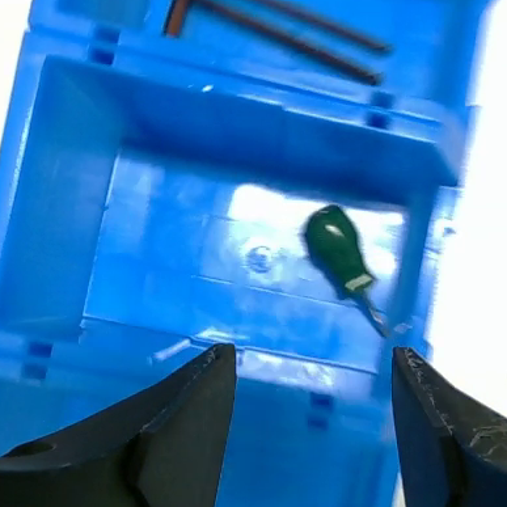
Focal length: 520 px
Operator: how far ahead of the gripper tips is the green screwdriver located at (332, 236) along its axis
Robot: About 16.3 centimeters.
